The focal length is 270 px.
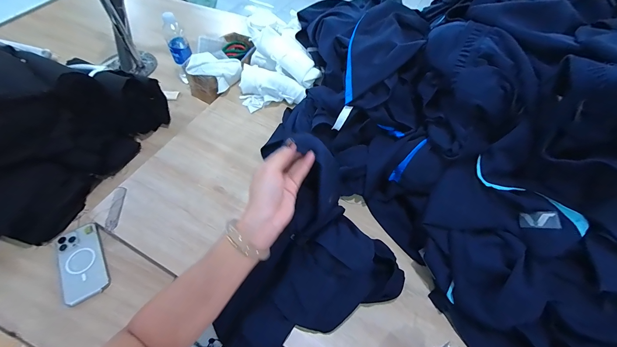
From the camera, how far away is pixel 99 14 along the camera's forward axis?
1.213m

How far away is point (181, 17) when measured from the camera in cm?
114.4

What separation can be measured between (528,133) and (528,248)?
0.181 m

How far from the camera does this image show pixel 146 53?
92.7 cm

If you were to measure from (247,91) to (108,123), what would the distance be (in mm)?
359

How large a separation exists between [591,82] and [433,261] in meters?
0.332

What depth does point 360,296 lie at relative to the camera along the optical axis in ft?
1.500

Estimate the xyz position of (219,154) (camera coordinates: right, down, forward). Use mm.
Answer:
(-230, -49, 685)

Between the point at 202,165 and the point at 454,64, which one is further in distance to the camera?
the point at 202,165

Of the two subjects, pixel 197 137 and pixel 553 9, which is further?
pixel 197 137

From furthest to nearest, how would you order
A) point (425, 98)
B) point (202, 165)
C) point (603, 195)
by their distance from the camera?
1. point (202, 165)
2. point (425, 98)
3. point (603, 195)

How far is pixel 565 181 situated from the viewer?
40.0 cm

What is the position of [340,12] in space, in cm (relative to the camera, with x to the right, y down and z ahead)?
(8.6, -42.9, 70.7)

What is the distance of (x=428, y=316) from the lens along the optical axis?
19.25 inches

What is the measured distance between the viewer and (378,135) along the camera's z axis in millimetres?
588

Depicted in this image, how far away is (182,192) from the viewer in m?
0.609

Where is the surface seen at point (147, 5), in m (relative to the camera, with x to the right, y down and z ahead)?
(-0.679, -0.708, 1.120)

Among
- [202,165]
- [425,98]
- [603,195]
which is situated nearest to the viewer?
[603,195]

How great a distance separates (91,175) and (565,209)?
942mm

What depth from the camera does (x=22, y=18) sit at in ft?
3.427

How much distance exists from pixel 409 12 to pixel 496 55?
0.887ft

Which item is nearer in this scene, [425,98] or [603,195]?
[603,195]

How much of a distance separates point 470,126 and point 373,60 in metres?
0.232
